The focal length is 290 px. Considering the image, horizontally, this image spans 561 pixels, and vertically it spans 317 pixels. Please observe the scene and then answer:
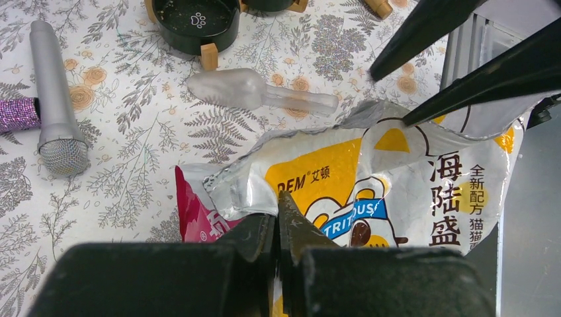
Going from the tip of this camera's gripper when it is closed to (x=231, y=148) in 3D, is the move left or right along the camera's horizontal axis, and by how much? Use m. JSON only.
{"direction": "left", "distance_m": 0.070}

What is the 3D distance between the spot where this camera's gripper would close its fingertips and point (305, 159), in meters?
0.025

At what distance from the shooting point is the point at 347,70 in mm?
504

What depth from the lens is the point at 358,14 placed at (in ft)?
1.836

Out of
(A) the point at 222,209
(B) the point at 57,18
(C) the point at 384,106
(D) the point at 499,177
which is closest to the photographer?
(A) the point at 222,209

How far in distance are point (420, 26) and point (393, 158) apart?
10.7 cm

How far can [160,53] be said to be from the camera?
1.452 feet

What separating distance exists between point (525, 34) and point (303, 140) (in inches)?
30.28

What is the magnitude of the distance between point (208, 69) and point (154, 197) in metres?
0.209

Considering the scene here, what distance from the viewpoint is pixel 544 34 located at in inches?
3.45

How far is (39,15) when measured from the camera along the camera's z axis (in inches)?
16.76

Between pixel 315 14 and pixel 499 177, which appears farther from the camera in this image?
pixel 315 14

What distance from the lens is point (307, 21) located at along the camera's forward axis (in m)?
0.526

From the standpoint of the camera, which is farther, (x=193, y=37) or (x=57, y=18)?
(x=57, y=18)

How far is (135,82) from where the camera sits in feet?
1.370

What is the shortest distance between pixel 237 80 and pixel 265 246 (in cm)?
37.2

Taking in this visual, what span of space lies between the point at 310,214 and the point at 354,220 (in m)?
0.056

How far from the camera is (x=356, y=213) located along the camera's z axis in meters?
0.216

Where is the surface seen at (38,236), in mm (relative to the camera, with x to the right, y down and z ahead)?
(-283, 88, 327)

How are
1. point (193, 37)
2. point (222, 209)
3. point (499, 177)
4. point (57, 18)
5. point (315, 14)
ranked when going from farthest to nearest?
1. point (315, 14)
2. point (57, 18)
3. point (193, 37)
4. point (499, 177)
5. point (222, 209)

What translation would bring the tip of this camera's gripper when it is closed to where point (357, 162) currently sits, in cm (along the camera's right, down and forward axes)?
(5.3, -1.8, 4.4)

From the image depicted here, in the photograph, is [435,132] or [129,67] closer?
[435,132]

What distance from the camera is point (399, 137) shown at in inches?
7.69

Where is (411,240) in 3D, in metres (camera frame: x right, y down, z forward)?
(0.104, 0.063, 0.227)

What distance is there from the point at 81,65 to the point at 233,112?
0.760 feet

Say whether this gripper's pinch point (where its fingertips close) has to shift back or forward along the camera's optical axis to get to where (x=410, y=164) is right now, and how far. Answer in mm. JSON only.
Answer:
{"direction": "forward", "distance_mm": 61}

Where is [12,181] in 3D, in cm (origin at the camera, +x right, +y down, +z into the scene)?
(-32.6, 2.5, 34.1)
